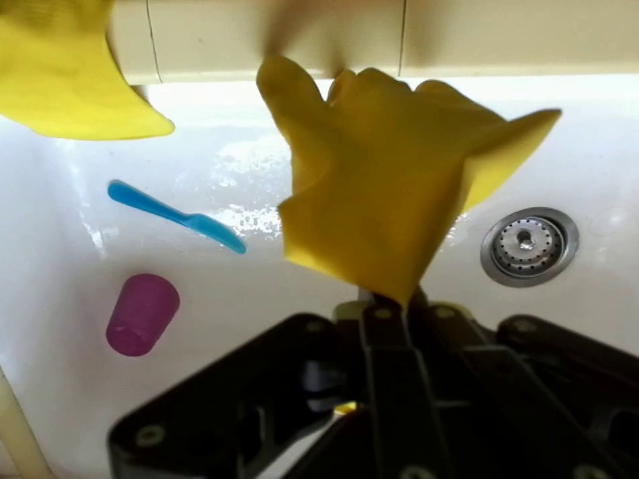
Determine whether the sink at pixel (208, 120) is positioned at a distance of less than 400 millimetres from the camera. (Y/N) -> N.
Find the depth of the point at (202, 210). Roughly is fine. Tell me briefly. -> Depth: 568 millimetres.
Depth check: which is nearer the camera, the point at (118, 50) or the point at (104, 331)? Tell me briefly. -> The point at (118, 50) is closest.
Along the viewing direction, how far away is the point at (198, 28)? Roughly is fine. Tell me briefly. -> Somewhere near 296 millimetres.
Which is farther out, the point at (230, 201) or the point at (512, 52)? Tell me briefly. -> Probably the point at (230, 201).
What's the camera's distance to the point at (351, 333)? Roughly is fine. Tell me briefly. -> 127 millimetres.
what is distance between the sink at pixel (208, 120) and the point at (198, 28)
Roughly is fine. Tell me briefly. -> Estimated: 217 millimetres.
